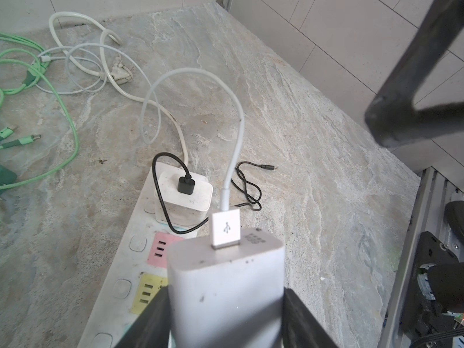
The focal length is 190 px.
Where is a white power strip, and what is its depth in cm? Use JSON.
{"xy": [112, 318], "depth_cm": 17.7}
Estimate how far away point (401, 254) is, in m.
0.338
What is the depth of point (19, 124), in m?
0.257
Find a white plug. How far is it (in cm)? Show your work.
Position in the image: (223, 220)
Edge pixels: (223, 211), (227, 246)
Size in pixels = √((227 − 223)² + (246 − 211)²) = 35 px
Physical size ≈ 1.5 cm
Depth = focal length × physical size / size in pixels = 190 × 1.5 / 35 = 8.1 cm
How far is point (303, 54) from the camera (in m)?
0.542
